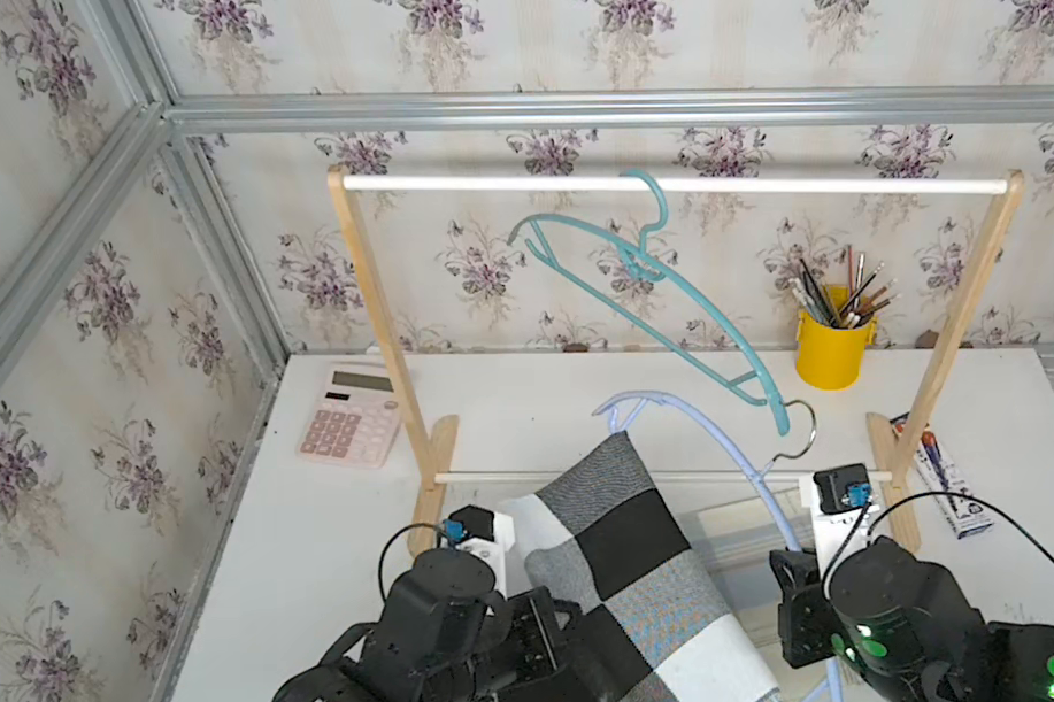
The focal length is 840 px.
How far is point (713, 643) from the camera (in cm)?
72.0
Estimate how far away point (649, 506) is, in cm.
79.5
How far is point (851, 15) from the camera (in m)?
0.92
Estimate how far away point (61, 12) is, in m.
0.82
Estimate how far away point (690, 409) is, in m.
0.76
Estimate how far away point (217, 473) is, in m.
1.12
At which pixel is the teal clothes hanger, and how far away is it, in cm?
(736, 386), 81.9 cm
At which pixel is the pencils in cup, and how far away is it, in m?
(863, 295), 1.141 m
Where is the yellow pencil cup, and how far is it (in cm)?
(830, 357), 116.7 cm
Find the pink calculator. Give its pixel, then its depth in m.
(352, 417), 1.129 m
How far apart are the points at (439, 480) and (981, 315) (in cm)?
81.2
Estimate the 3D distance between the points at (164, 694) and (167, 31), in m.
0.73
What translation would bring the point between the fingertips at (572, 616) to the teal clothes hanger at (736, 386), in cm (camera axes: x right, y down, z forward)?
15.3, -20.9, 7.0
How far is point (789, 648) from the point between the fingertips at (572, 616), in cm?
22.2
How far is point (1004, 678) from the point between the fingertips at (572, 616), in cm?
37.8
